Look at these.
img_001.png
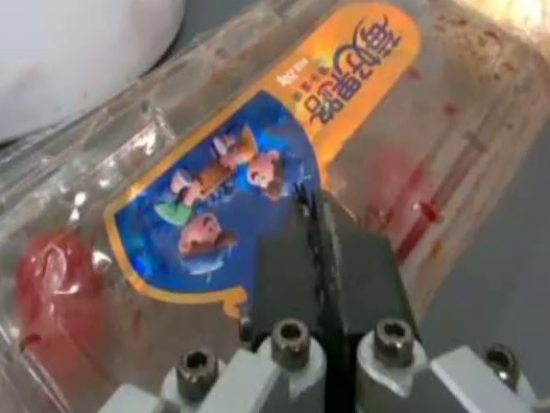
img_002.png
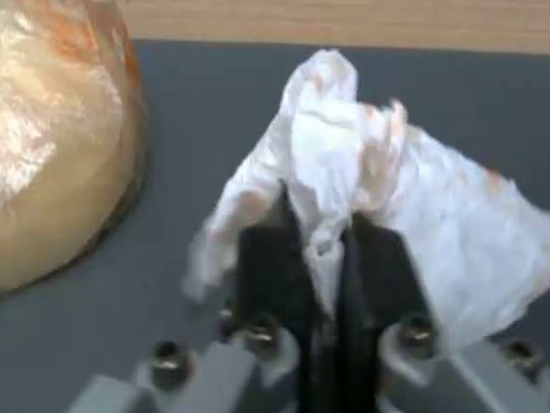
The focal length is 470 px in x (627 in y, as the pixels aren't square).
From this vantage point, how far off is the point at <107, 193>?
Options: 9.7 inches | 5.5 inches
5.5 inches
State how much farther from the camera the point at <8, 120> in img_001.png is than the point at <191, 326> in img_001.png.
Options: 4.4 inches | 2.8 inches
2.8 inches
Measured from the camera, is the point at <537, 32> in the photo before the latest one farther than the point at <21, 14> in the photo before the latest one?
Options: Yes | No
Yes
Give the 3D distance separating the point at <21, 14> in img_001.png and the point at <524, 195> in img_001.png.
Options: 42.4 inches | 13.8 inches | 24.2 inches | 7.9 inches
7.9 inches
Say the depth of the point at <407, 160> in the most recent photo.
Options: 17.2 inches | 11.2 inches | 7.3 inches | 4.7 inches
4.7 inches
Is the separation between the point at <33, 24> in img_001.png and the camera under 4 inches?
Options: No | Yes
No
